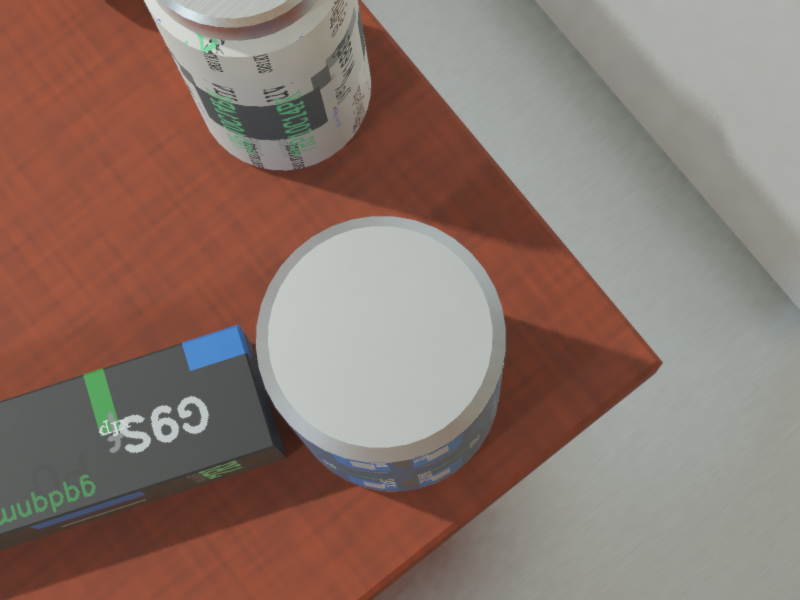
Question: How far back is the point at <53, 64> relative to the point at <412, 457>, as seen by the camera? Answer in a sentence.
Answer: With the point at <412, 457> set to zero depth, the point at <53, 64> sits at 139 millimetres.

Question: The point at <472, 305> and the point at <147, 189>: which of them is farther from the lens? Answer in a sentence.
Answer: Between the point at <472, 305> and the point at <147, 189>, the more distant from the lens is the point at <147, 189>.

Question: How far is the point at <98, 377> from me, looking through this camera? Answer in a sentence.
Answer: The range from the camera to the point at <98, 377> is 587 millimetres.

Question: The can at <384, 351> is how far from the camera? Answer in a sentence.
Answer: The distance from the camera to the can at <384, 351> is 512 millimetres.

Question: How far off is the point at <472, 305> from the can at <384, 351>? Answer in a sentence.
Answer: In the real scene, the can at <384, 351> and the point at <472, 305> are separated by 29 millimetres, point to point.

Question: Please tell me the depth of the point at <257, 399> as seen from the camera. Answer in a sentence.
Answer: In camera coordinates, the point at <257, 399> has a depth of 584 millimetres.

